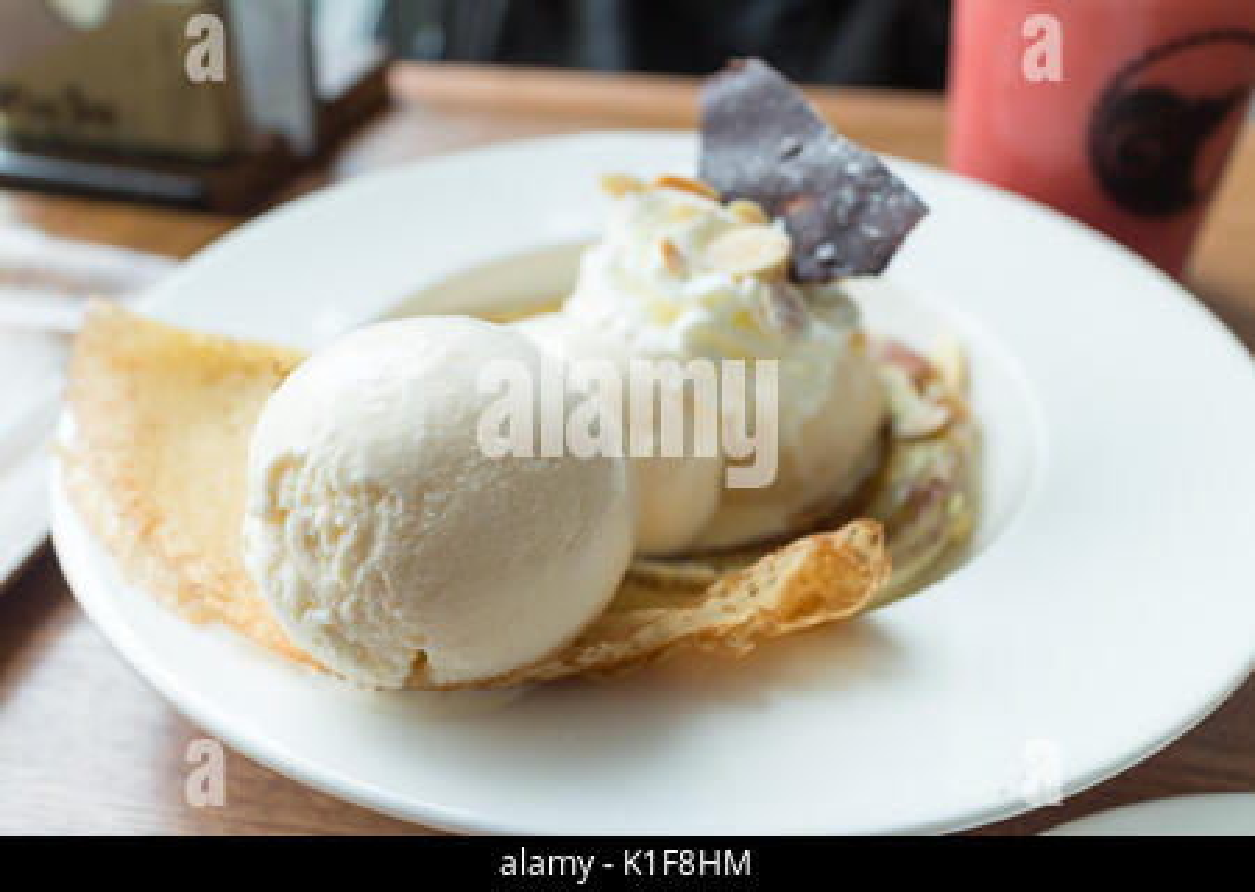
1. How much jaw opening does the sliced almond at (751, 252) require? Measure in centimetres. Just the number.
1.0
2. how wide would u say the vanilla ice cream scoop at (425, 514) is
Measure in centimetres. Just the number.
5.9
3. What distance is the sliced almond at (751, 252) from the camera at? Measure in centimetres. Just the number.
33.9
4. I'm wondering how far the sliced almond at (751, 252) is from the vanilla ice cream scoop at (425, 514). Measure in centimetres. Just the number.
10.1
